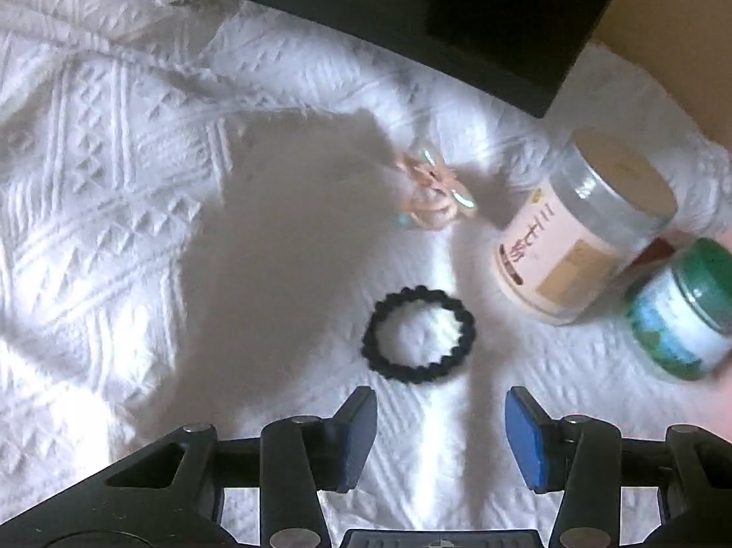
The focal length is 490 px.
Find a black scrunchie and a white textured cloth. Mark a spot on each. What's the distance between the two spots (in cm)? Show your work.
Black scrunchie: pixel (381, 365), depth ≈ 22.9 cm
White textured cloth: pixel (154, 202), depth ≈ 18.7 cm
Difference across the image ≈ 12.2 cm
Depth difference = 22.9 - 18.7 = 4.2 cm
Distance = √(difference across the image² + depth difference²) = √(12.2² + 4.2²) = 12.9 cm
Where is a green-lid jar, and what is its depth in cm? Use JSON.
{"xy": [699, 305], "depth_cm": 27.2}
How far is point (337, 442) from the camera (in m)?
0.10
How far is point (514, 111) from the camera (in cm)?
34.5
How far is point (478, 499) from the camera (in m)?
0.20
